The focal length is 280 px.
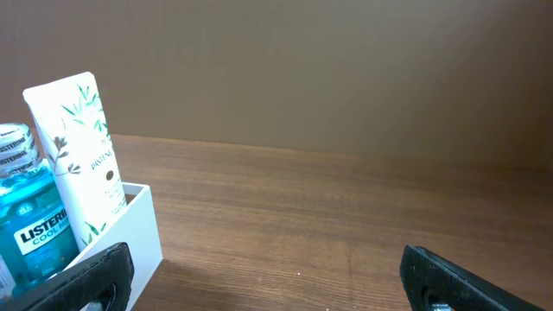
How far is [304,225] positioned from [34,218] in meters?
0.297

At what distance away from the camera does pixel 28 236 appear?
22.8 cm

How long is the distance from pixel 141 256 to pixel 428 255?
277mm

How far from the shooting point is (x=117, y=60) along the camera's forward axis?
584 millimetres

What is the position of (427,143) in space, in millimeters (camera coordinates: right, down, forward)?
(328, -23, 597)

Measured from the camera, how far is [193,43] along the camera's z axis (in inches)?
21.77

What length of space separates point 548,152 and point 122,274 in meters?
0.791

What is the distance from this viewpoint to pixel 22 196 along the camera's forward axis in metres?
0.216

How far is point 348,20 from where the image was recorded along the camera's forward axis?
507mm

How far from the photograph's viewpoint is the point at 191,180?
49.2 cm

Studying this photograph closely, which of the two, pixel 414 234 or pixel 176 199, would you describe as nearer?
pixel 414 234

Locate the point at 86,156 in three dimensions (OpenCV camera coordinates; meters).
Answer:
(-0.150, 0.002, 0.223)

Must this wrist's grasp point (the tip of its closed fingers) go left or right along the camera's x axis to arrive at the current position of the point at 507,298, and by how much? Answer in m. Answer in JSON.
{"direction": "right", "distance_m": 0.051}

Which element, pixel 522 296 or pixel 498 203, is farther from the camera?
pixel 498 203

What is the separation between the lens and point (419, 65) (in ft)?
1.736

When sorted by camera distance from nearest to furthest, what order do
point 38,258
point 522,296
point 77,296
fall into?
point 77,296, point 38,258, point 522,296

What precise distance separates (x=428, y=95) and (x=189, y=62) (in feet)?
1.586

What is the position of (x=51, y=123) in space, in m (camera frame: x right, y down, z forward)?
(-0.160, -0.023, 0.200)

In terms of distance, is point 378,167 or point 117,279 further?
point 378,167

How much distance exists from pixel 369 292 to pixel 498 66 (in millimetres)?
493

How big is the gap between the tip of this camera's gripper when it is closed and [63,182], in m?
0.206

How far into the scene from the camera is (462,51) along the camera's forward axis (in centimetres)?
51.1

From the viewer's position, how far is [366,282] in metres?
0.313

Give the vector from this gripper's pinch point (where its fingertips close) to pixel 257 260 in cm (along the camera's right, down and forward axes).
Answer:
(-2.0, 9.2, 24.0)

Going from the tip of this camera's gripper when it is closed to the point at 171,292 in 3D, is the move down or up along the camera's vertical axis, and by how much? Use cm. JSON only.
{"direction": "down", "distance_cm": 10.9}

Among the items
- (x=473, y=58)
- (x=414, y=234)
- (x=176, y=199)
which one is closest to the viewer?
(x=414, y=234)

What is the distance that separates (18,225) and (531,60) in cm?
76.5
